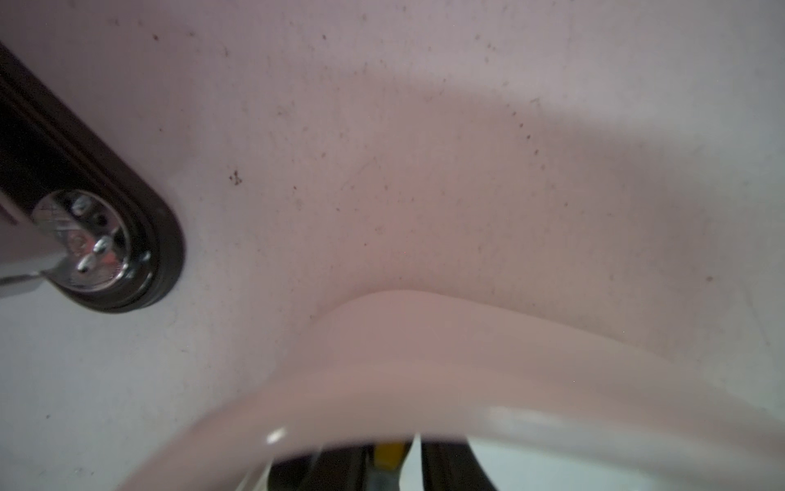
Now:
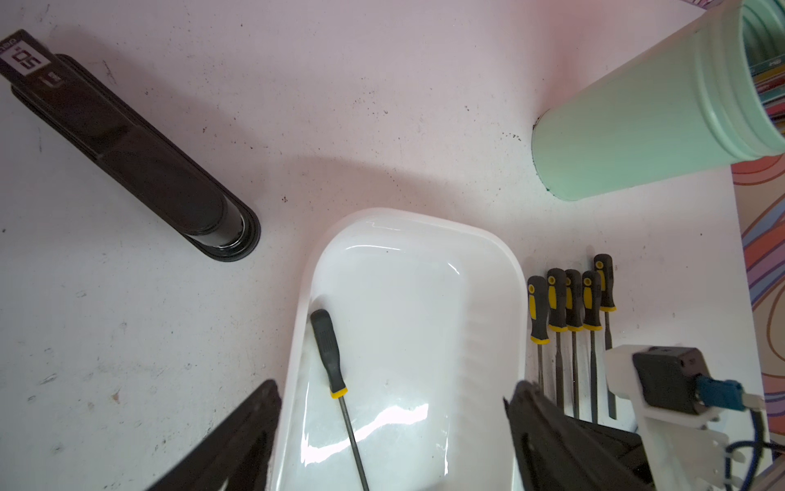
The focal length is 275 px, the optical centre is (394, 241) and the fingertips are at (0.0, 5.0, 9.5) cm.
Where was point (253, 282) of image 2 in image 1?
[175, 348]
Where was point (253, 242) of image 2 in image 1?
[159, 278]
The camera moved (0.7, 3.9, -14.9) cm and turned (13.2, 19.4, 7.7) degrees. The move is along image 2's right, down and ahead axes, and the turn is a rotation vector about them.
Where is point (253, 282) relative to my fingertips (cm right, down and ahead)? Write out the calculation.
Same point in image 1: (175, 348)
Lens distortion: small
Corrected for the turn = (175, 348) rotated by (-13.2, -19.4, -7.7) degrees = (-88, 579)
Shift in x = -88 − 253 = -341 px
Pixels from centre = -88 − 394 = -482 px
Depth = (focal length × move right − pixels from centre × move ahead) ÷ shift = (275 × 0.7 − (-482) × (-14.9)) ÷ (-341) = (192.5 − 7181.8) ÷ (-341) = -6989.3 ÷ (-341) = 20.5 cm
Right of the camera ≈ -10.5 cm
Down from the camera ≈ 2.8 cm
From the fingertips = (right, down, depth) − fingertips = (-10.5, 2.8, 20.5) − (0.0, 5.0, 9.5) = (-10.5, -2.2, 11.0) cm
Between the fingers? no
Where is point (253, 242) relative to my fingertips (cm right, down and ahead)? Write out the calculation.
Same point in image 1: (159, 278)
Lens distortion: small
Corrected for the turn = (159, 278) rotated by (-13.2, -19.4, -7.7) degrees = (-108, 450)
Shift in x = -108 − 253 = -361 px
Pixels from centre = -108 − 394 = -502 px
Depth = (focal length × move right − pixels from centre × move ahead) ÷ shift = (275 × 0.7 − (-502) × (-14.9)) ÷ (-361) = (192.5 − 7479.8) ÷ (-361) = -7287.3 ÷ (-361) = 20.2 cm
Right of the camera = (x − centre x) × depth ÷ focal length = (253 − 394) × 20.2 ÷ 275 = -10.4 cm
Down from the camera = (y − centre y) × depth ÷ focal length = (242 − 241) × 20.2 ÷ 275 = 0.1 cm
From the fingertips = (right, down, depth) − fingertips = (-10.4, 0.1, 20.2) − (0.0, 5.0, 9.5) = (-10.4, -4.9, 10.7) cm
Between the fingers? no
